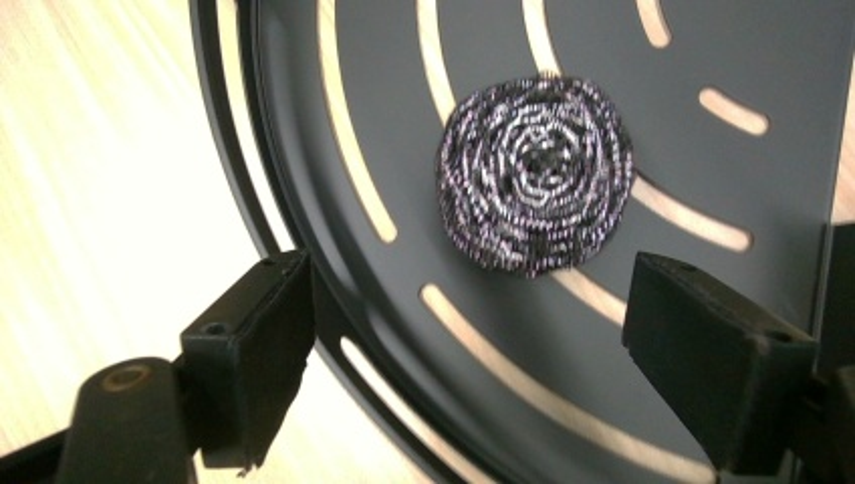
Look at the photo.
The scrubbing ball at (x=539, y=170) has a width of 6 cm.
